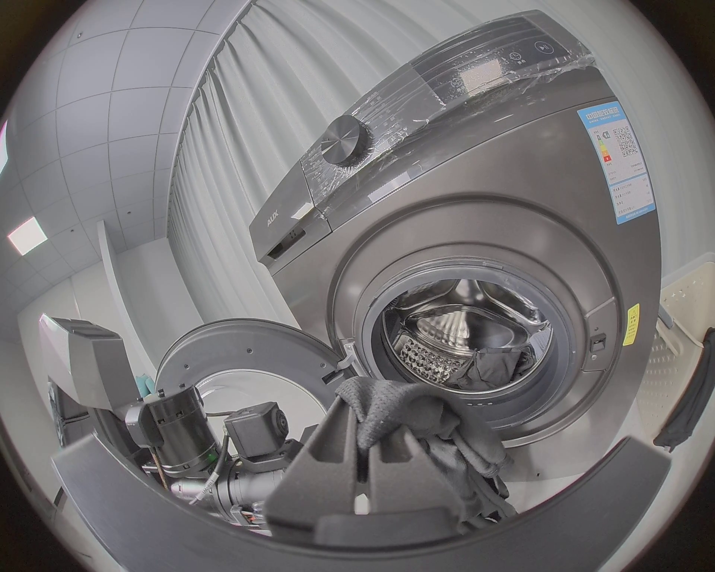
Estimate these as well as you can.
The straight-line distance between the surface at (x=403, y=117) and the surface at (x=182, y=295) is 4164 mm.
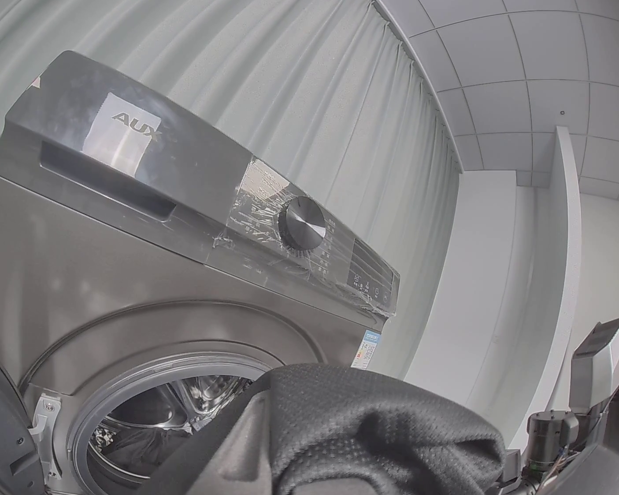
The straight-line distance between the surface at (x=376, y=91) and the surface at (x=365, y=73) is 133 mm.
